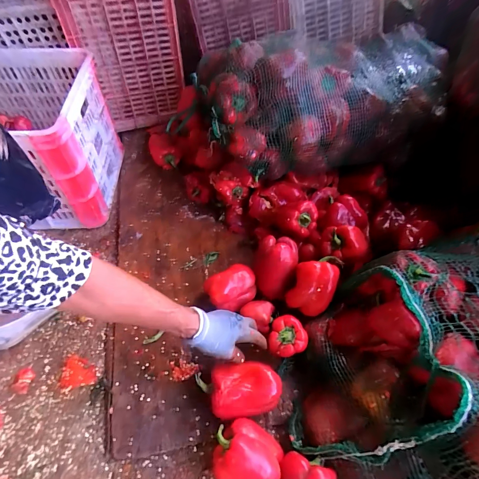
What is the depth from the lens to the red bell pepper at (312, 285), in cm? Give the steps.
Opposite edges: (328, 261), (305, 316)
Real size across the view ≈ 11.5 cm
Size in pixels = √((328 − 305)² + (316 − 261)²) = 60 px
Focal length ≈ 300 px
Distance = focal length × real size ÷ size in pixels = 300 × 11.5 ÷ 60 = 57.5 cm
